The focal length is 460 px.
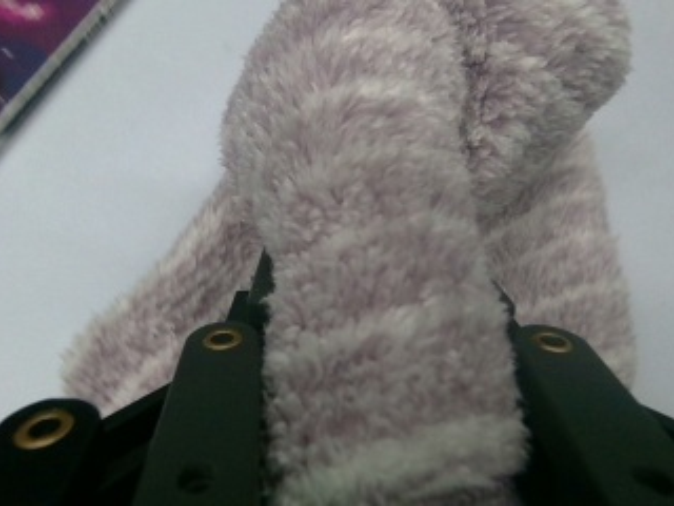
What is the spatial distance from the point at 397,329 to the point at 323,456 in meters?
0.019

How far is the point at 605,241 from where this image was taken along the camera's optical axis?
111mm

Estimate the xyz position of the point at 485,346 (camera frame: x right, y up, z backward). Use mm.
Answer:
(21, -13, -65)

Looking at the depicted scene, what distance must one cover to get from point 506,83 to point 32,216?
0.141m

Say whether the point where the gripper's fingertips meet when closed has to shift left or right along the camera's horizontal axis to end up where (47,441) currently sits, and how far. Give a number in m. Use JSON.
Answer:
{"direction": "left", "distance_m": 0.042}

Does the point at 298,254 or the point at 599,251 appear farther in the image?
the point at 599,251

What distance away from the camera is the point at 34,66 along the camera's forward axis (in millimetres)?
162

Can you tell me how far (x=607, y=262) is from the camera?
108 mm

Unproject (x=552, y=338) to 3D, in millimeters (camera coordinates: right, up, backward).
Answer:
(36, -14, -77)

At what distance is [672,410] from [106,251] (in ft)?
0.514

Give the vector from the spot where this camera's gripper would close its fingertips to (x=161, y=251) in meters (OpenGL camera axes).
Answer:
(-0.058, 0.009, -0.021)

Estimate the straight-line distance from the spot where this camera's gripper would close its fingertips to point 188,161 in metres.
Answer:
0.077

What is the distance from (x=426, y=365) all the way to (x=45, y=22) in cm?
20.0

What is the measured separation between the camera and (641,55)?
17.4 centimetres

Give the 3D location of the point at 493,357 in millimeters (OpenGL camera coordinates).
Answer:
(22, -15, -65)

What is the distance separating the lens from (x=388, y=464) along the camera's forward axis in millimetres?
56

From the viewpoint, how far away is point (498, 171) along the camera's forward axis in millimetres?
104

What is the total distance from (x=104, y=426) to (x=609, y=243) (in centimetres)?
11.3

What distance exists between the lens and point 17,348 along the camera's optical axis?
0.394 feet

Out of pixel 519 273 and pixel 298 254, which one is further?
pixel 519 273

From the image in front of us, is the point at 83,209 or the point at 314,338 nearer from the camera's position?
the point at 314,338

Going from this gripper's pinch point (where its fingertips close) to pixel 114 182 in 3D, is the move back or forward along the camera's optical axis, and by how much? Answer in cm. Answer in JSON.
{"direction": "forward", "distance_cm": 3.4}

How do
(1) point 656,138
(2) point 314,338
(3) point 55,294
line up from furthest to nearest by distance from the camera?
(1) point 656,138 > (3) point 55,294 > (2) point 314,338

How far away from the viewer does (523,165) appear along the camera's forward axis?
0.346 ft

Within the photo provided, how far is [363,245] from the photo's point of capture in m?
0.067

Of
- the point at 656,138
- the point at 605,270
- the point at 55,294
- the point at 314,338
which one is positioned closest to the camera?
the point at 314,338

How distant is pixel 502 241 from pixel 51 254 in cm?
12.7
